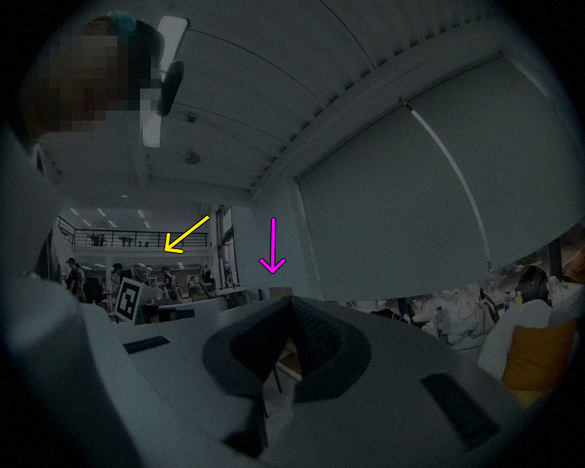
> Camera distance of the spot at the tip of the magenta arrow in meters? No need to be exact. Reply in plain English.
The camera's distance to the spot at the tip of the magenta arrow comes out to 2.1 m.
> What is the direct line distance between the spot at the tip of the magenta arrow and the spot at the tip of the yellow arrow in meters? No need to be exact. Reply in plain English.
Straight-line distance, the spot at the tip of the magenta arrow to the spot at the tip of the yellow arrow: 5.8 m.
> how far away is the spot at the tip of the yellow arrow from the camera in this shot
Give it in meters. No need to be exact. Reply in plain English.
The camera sees the spot at the tip of the yellow arrow at a depth of 4.7 m.
